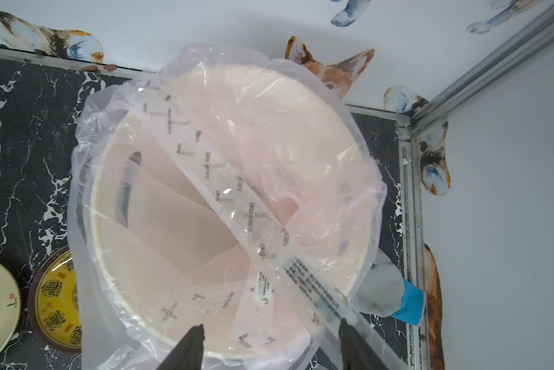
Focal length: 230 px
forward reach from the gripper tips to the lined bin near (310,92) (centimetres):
13.9
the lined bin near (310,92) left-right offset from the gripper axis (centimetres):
right: 2.8
